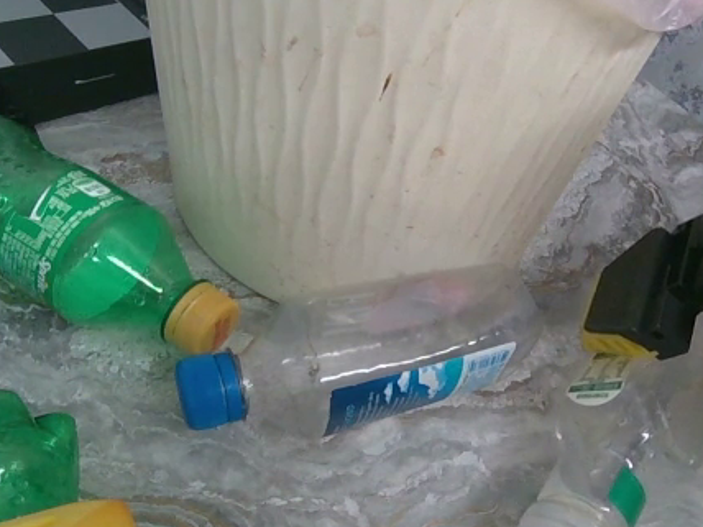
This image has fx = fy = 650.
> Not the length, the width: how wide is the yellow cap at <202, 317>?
Around 2.6 centimeters
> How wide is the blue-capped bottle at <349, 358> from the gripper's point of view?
Around 5.9 centimeters
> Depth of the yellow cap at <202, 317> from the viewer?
Around 27.3 centimeters
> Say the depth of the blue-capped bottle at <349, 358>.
Around 26.4 centimeters
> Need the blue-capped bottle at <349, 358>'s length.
Around 16.2 centimeters
